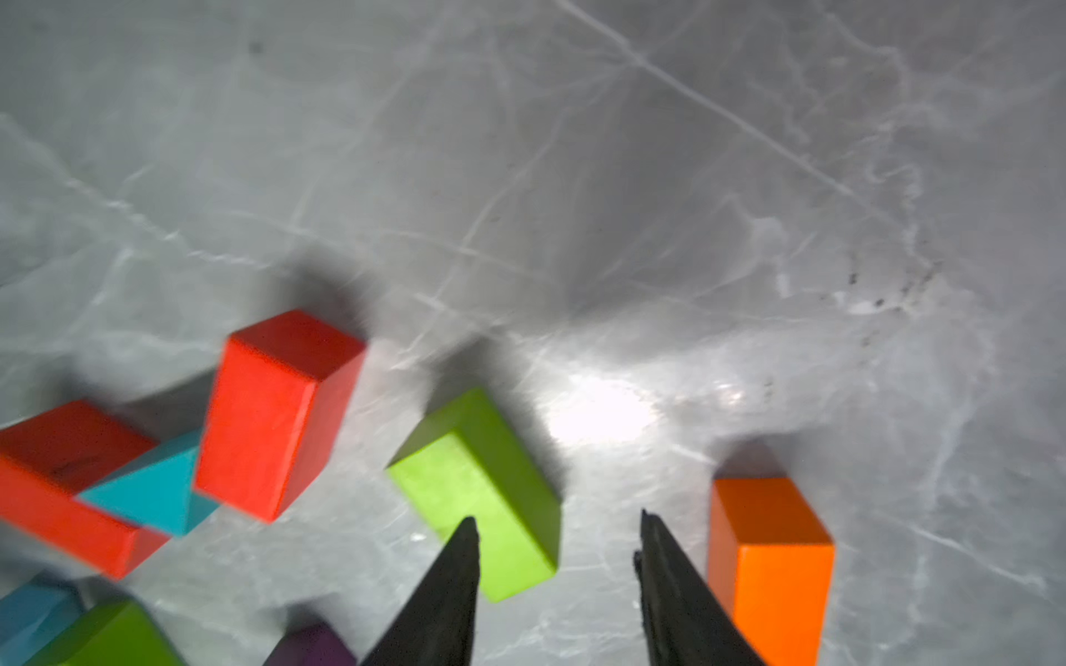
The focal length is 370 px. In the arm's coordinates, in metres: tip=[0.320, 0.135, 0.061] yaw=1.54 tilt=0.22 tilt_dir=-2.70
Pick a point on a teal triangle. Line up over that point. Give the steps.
Teal triangle: at (146, 493)
Spot straight below the gripper: (558, 428)
Offset right in the picture ≈ -0.143 m
Offset up in the picture ≈ -0.013 m
Picture right, in the arm's axes = (cos(yaw), sin(yaw)) = (cos(1.54), sin(1.54)) = (0.031, 1.000)
Picture up, in the arm's axes = (-sin(yaw), cos(yaw)) = (-1.000, 0.031)
Move = offset right * picture right + offset up * picture up = -0.143 * (0.031, 1.000) + (-0.013) * (-1.000, 0.031) = (0.009, -0.143) m
New position = tip + move = (0.320, 0.135) + (0.009, -0.143) = (0.329, -0.008) m
Distance to move = sqrt(0.009^2 + (-0.143)^2) = 0.143 m
Lined up before the move (within 0.02 m)? 0.143 >= 0.02, so no
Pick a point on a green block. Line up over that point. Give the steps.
Green block: at (464, 470)
Spot straight below the gripper: (558, 428)
Offset right in the picture ≈ -0.028 m
Offset up in the picture ≈ 0.002 m
Picture right, in the arm's axes = (cos(yaw), sin(yaw)) = (cos(1.54), sin(1.54)) = (0.031, 1.000)
Picture up, in the arm's axes = (-sin(yaw), cos(yaw)) = (-1.000, 0.031)
Move = offset right * picture right + offset up * picture up = -0.028 * (0.031, 1.000) + 0.002 * (-1.000, 0.031) = (-0.003, -0.028) m
New position = tip + move = (0.320, 0.135) + (-0.003, -0.028) = (0.317, 0.107) m
Distance to move = sqrt((-0.003)^2 + (-0.028)^2) = 0.028 m
Lined up before the move (within 0.02 m)? 0.028 >= 0.02, so no
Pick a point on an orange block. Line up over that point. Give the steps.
Orange block: at (772, 542)
Spot straight below the gripper: (558, 428)
Offset right in the picture ≈ 0.071 m
Offset up in the picture ≈ -0.019 m
Picture right, in the arm's axes = (cos(yaw), sin(yaw)) = (cos(1.54), sin(1.54)) = (0.031, 1.000)
Picture up, in the arm's axes = (-sin(yaw), cos(yaw)) = (-1.000, 0.031)
Move = offset right * picture right + offset up * picture up = 0.071 * (0.031, 1.000) + (-0.019) * (-1.000, 0.031) = (0.021, 0.070) m
New position = tip + move = (0.320, 0.135) + (0.021, 0.070) = (0.341, 0.205) m
Distance to move = sqrt(0.021^2 + 0.070^2) = 0.073 m
Lined up before the move (within 0.02 m)? 0.073 >= 0.02, so no
